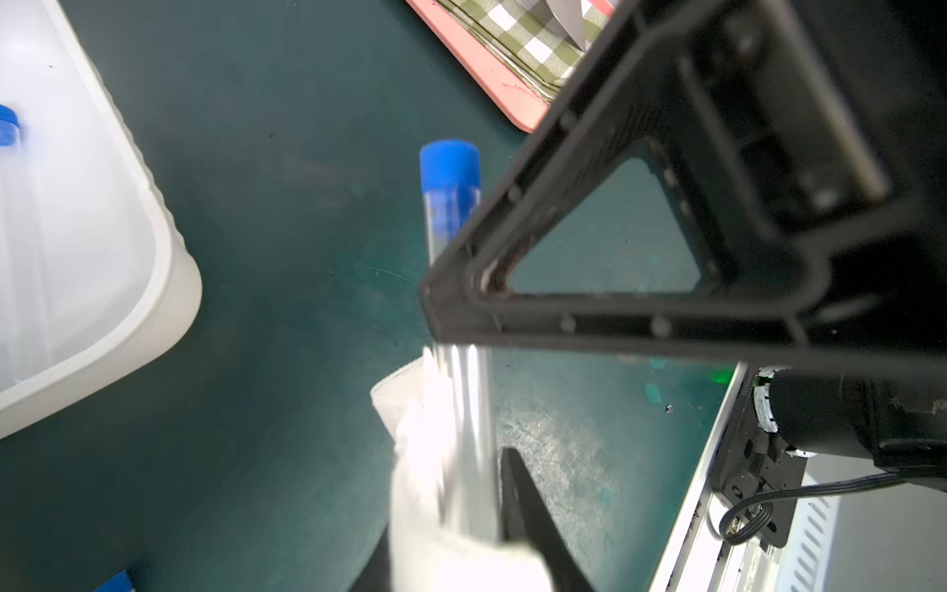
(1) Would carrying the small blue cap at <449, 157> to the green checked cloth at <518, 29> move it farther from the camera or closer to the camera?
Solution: Farther
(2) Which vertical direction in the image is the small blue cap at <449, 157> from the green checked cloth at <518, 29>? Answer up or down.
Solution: Down
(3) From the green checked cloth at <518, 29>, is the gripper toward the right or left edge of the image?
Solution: Left
